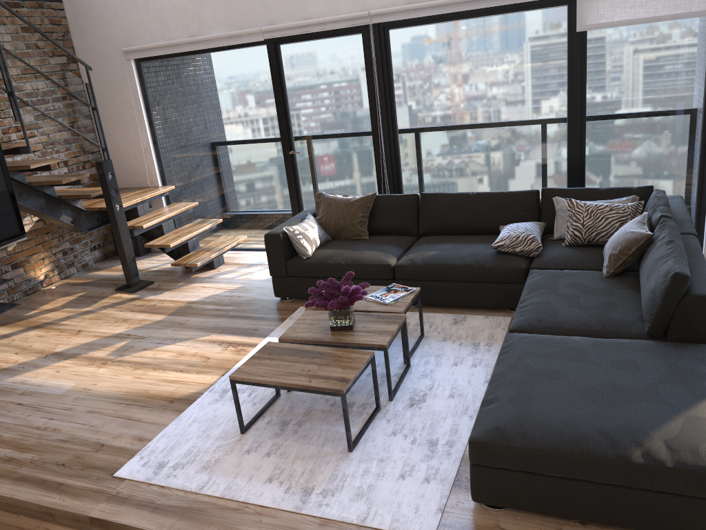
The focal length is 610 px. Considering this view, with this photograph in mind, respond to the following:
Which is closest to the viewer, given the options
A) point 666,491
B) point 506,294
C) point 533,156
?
point 666,491

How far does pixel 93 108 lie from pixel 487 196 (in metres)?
3.49

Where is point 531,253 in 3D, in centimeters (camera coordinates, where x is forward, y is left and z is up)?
(429, -126, 15)

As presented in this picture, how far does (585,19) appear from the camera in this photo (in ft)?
14.9

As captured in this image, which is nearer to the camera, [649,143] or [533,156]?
[649,143]

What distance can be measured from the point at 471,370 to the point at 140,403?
1994 mm

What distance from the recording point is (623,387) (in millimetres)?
2574

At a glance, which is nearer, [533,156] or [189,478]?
[189,478]

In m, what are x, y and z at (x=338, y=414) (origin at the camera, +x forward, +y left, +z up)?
(3.32, 0.08, -0.76)

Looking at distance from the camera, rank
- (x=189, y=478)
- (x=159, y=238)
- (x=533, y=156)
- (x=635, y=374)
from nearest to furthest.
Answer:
1. (x=635, y=374)
2. (x=189, y=478)
3. (x=533, y=156)
4. (x=159, y=238)

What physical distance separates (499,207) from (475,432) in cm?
267

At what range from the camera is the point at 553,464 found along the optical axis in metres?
2.31

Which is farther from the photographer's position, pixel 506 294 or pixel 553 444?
pixel 506 294

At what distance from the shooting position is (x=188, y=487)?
9.44 ft

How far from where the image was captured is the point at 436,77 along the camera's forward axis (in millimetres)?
5188

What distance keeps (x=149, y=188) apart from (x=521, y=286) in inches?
166

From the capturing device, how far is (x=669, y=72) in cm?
455

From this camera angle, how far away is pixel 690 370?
2.65 meters

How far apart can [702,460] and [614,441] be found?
0.28m

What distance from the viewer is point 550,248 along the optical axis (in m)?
4.33

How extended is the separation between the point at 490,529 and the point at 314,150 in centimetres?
417

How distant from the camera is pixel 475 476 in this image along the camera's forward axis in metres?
2.47

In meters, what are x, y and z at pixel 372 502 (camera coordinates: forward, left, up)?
(2.64, -0.08, -0.98)
